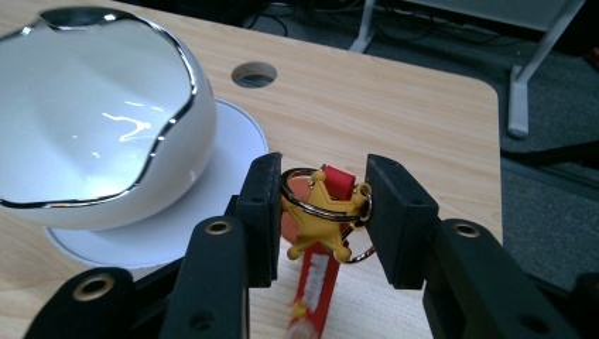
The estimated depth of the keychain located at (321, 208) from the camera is 97 millimeters.
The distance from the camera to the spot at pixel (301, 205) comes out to 98 millimeters.
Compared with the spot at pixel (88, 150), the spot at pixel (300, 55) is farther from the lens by 200 millimeters.
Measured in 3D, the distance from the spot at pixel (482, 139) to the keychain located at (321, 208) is 248 millimeters.
